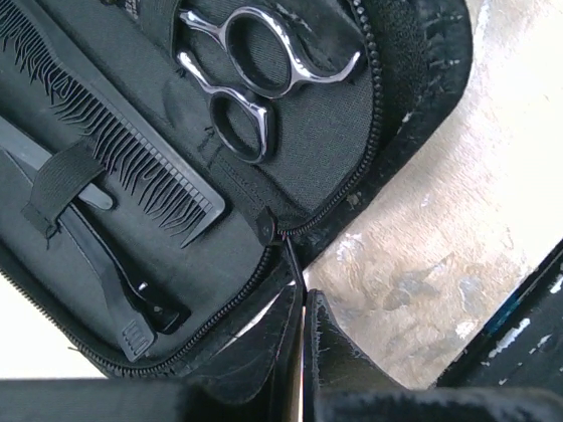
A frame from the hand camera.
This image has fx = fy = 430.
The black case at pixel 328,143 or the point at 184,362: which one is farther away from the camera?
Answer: the point at 184,362
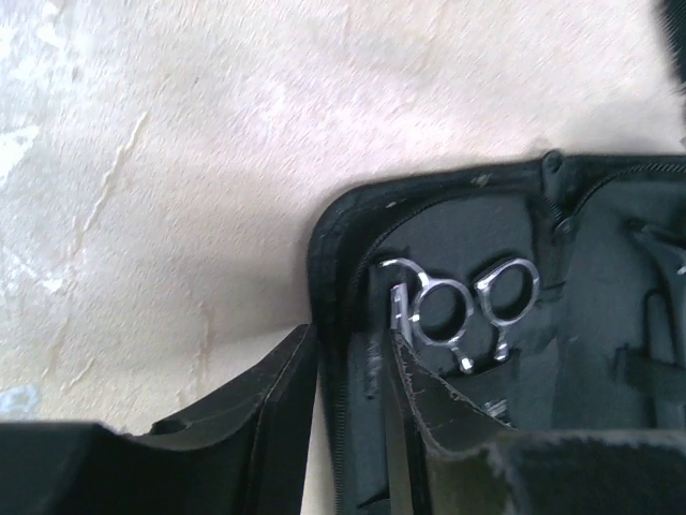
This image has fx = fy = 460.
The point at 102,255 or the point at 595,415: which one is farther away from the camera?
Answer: the point at 595,415
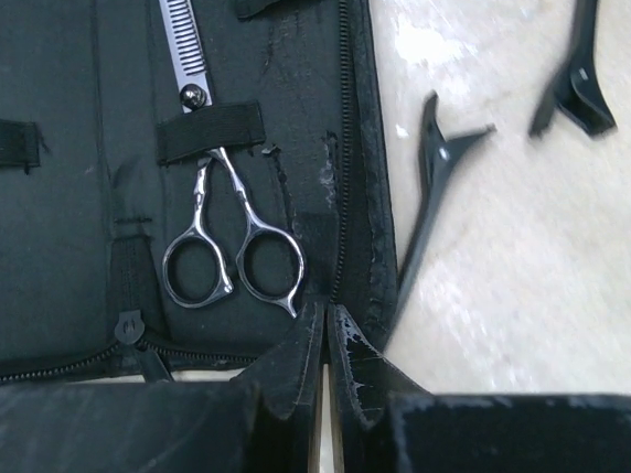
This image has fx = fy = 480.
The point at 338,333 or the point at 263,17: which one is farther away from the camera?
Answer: the point at 263,17
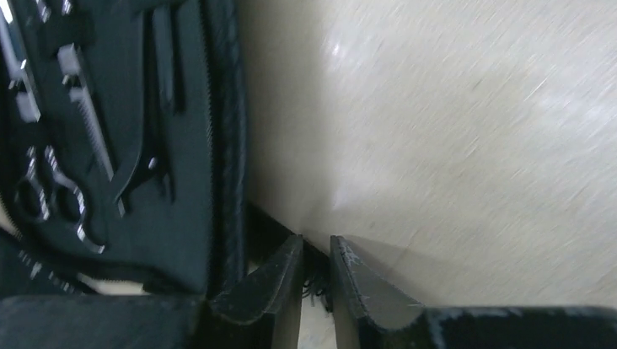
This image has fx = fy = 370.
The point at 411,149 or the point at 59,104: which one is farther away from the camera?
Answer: the point at 59,104
